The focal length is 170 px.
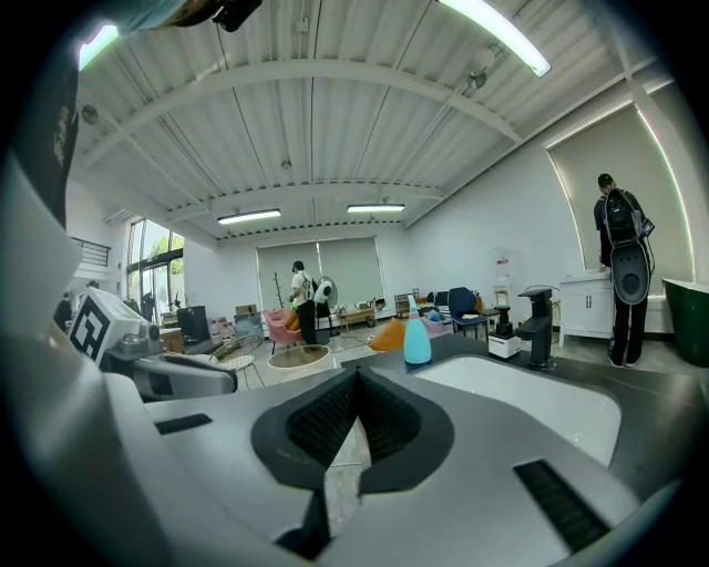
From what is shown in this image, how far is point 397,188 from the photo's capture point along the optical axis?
116.91 inches

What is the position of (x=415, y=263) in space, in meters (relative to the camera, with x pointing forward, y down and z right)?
(4.893, -0.605, 1.791)

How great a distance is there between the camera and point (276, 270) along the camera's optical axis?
14.532 feet

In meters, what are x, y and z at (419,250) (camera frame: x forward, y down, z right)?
(4.670, -0.939, 1.822)

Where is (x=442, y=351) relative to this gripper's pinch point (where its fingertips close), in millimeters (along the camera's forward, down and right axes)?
(433, 195, 315)

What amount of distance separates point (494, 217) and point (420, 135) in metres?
1.85

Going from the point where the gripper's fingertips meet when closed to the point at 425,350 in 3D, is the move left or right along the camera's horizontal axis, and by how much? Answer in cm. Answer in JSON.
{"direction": "right", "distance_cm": 21.5}

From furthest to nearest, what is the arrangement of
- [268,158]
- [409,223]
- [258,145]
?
1. [409,223]
2. [268,158]
3. [258,145]

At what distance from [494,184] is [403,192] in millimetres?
1687

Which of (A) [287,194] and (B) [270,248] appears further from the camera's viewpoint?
(B) [270,248]

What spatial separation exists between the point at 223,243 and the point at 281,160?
3.61m

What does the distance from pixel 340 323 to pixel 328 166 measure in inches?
141.86

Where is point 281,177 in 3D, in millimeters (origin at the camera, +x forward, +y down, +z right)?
(2303, -1698, -1209)

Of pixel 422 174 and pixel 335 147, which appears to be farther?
pixel 422 174

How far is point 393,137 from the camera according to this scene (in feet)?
5.86

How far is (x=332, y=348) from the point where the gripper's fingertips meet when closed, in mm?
3182

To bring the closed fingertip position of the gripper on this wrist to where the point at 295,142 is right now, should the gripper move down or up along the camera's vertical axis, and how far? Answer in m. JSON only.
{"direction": "up", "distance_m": 1.829}

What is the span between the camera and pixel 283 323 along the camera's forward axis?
2.99m

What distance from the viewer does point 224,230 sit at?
11.757 feet

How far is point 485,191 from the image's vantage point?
235.2cm

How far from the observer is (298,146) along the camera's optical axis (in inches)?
69.04

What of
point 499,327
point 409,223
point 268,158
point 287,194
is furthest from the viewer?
point 409,223

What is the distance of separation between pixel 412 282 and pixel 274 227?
4384mm

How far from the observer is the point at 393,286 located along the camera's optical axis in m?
5.00

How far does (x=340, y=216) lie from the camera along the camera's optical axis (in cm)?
420.5

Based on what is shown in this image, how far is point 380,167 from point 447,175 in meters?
1.40
